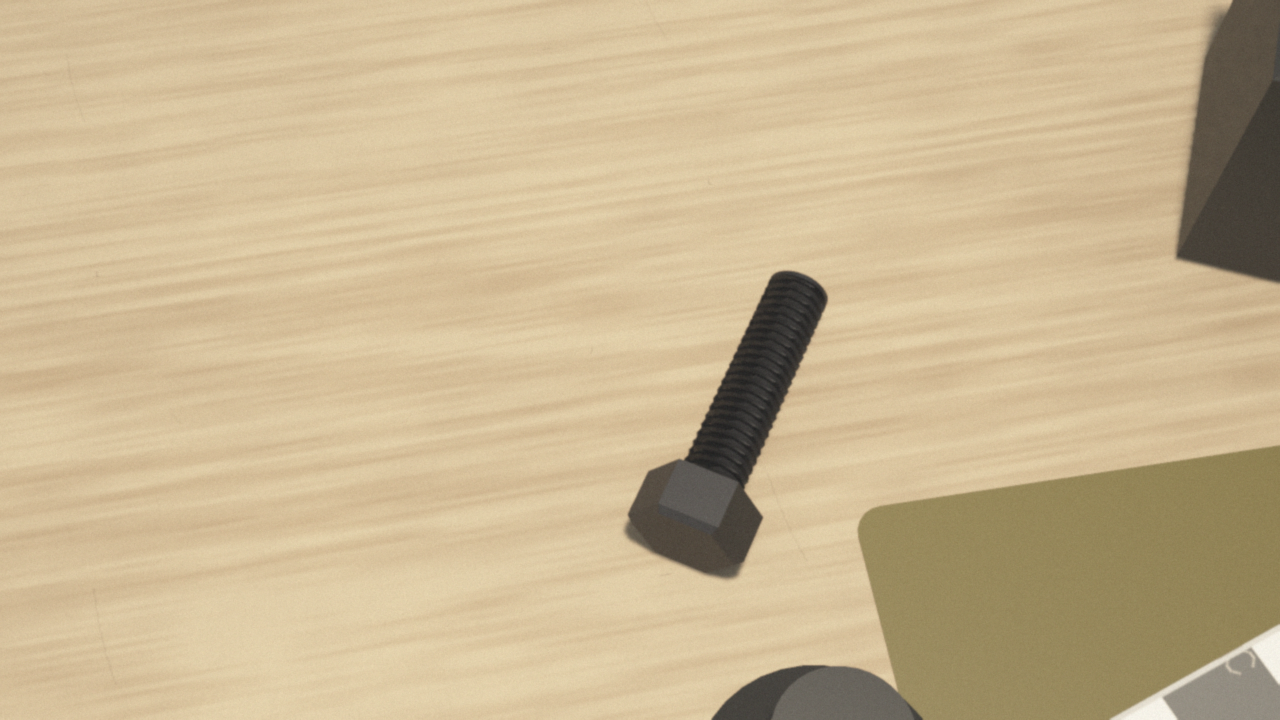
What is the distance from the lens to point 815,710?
35.2cm

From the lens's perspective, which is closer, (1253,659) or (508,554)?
(1253,659)

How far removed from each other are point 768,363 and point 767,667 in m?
0.09

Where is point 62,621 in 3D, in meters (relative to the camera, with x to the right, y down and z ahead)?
(-0.164, 0.074, 0.490)

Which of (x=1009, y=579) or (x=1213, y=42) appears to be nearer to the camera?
(x=1009, y=579)

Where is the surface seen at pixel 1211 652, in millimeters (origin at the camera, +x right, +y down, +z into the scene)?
(164, 84, 494)

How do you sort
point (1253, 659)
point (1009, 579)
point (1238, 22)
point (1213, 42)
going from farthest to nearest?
point (1213, 42) > point (1238, 22) > point (1009, 579) > point (1253, 659)

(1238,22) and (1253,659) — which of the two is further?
(1238,22)

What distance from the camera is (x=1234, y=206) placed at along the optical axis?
1.741ft

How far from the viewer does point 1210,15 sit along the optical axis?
0.61 m

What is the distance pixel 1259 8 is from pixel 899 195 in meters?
0.12

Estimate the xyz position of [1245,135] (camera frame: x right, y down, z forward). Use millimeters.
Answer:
(176, -65, 503)

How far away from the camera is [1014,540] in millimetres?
510

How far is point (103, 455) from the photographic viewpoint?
51.6 centimetres

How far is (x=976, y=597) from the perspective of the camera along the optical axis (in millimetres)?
501

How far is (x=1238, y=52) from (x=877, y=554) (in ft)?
0.65

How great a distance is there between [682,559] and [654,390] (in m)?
0.06

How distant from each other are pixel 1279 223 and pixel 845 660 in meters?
0.19

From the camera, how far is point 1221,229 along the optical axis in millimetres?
542

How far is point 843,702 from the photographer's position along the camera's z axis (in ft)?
1.16

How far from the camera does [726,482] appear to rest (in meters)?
0.48

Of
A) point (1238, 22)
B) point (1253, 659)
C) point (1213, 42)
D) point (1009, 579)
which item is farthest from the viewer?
point (1213, 42)

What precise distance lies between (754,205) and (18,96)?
250 millimetres
